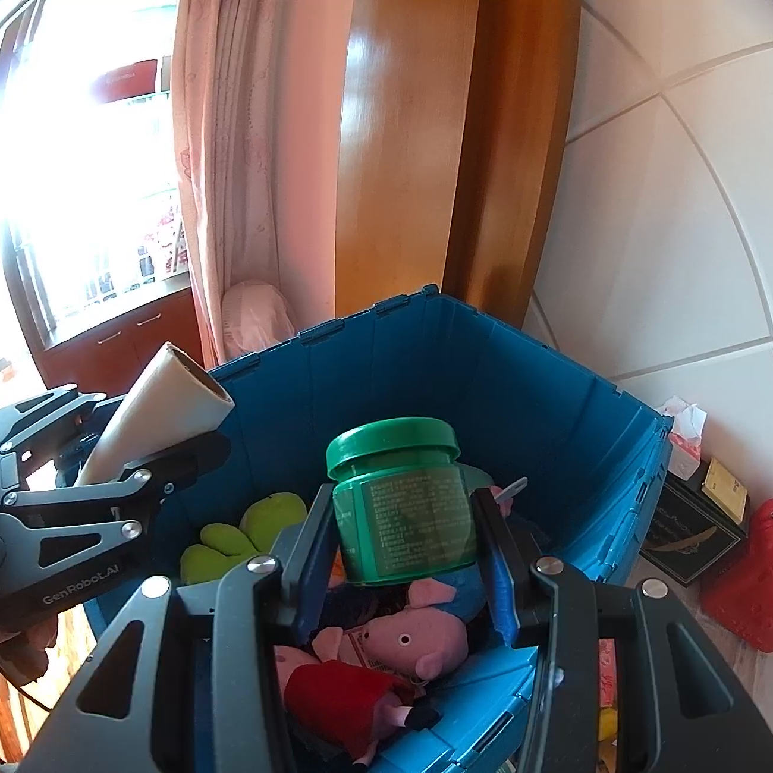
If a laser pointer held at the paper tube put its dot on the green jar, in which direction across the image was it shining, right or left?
right
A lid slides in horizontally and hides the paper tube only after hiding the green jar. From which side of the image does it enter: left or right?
right
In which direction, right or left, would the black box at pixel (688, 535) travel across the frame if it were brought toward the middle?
left
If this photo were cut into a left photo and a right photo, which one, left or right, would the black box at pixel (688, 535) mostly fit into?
right
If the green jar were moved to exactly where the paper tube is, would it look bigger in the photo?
no
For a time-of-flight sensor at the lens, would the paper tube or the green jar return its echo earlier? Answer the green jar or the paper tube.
the green jar
